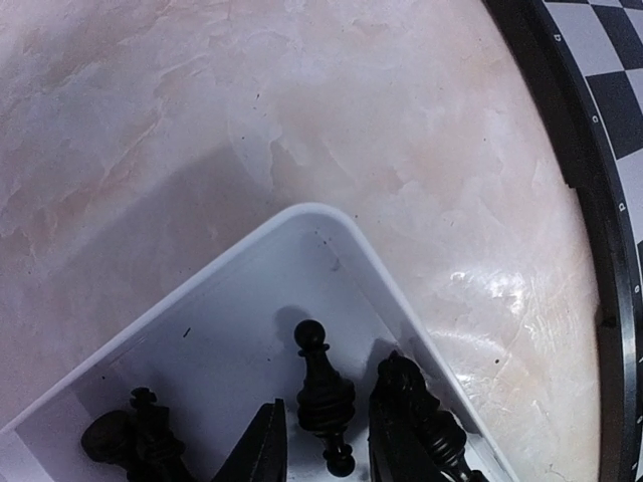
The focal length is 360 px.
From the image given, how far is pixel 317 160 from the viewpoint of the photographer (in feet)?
0.331

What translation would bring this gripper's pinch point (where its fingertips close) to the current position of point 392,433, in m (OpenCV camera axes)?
(0.015, -0.006, -0.021)

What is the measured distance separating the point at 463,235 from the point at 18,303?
6.03 inches

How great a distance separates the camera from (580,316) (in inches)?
4.31

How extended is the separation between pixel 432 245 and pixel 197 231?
0.069m

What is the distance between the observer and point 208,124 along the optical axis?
98mm

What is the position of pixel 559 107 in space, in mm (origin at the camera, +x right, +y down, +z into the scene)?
(81, -46, 97)

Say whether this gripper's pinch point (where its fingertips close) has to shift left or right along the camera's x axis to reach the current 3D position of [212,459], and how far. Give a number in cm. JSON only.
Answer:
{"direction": "left", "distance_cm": 3.6}

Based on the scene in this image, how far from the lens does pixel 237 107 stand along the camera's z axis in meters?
0.099

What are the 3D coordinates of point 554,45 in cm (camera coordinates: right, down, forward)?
(8.0, -6.8, 9.2)

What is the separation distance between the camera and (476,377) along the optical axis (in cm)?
10.5

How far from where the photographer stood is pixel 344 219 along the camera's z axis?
10.1 centimetres

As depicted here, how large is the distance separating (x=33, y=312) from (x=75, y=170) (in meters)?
0.051

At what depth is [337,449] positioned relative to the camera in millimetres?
88

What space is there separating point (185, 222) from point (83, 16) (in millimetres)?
93

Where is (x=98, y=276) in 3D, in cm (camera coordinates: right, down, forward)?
(-6.9, 1.1, 9.5)

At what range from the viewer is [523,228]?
0.107 meters

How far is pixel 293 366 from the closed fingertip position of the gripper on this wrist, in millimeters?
18

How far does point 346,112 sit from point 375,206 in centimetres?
2.9

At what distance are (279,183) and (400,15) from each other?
0.073m

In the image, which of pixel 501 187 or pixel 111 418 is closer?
pixel 111 418

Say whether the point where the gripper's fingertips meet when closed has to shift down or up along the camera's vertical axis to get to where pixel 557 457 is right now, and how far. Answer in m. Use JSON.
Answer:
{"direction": "down", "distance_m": 0.042}

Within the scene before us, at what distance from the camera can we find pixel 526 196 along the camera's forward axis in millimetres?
107
